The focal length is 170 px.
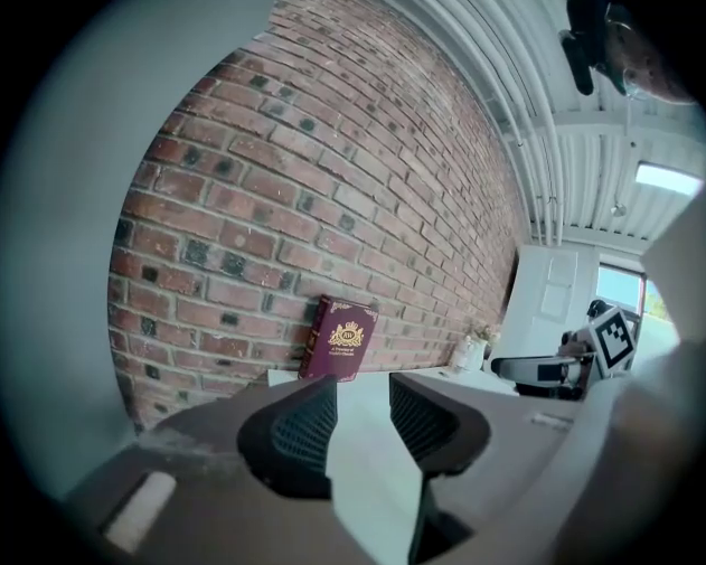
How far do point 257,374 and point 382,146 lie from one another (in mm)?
677

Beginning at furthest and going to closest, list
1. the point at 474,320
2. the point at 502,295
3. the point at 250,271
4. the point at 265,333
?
the point at 502,295 → the point at 474,320 → the point at 265,333 → the point at 250,271

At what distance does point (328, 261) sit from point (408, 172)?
14.66 inches

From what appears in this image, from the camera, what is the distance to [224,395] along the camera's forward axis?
1.013 ft

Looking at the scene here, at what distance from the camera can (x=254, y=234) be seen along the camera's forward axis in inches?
11.90

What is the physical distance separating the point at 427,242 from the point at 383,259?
0.206 m

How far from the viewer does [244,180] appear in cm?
27.0

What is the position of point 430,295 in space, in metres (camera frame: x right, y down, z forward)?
(0.296, 0.051, 0.610)

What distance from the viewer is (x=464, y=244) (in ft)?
2.226

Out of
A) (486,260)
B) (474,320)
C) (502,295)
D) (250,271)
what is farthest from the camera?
(502,295)

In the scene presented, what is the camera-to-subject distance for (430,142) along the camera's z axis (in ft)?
1.545

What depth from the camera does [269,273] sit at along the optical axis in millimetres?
330

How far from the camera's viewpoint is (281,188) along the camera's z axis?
1.010ft

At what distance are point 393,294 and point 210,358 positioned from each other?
0.508 metres

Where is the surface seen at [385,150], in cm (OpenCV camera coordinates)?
(8.8, -37.1, 39.9)

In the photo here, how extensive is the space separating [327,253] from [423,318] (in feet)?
1.492

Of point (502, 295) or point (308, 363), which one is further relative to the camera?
point (502, 295)

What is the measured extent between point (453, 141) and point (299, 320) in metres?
0.901

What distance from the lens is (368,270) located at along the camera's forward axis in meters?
0.450

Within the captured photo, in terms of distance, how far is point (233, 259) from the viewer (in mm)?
290

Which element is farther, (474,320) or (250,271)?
(474,320)

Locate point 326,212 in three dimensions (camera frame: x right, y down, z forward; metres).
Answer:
(-0.061, -0.159, 0.363)
